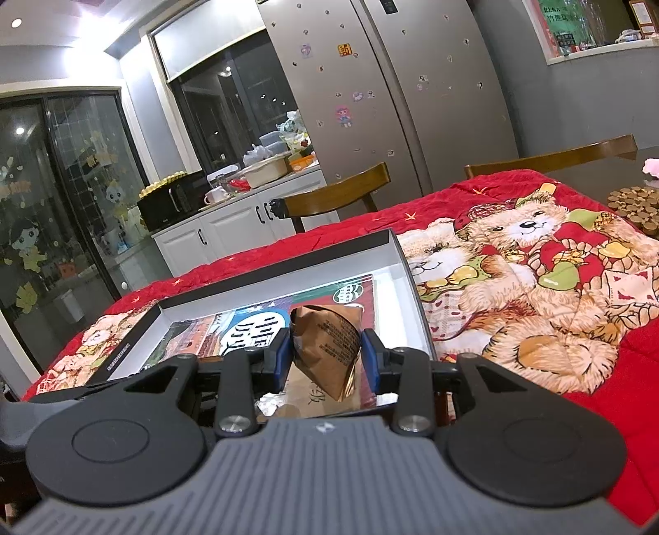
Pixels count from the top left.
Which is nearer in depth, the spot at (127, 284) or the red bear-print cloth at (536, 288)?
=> The red bear-print cloth at (536, 288) sits closer.
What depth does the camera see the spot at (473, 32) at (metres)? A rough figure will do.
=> Around 0.96 m.
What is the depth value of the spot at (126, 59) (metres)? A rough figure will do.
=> 1.77 m, roughly.
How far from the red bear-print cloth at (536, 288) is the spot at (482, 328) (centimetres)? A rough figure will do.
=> Roughly 6 cm.
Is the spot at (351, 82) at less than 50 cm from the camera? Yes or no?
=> No
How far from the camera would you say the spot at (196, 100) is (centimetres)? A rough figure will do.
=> It's 200 cm away.
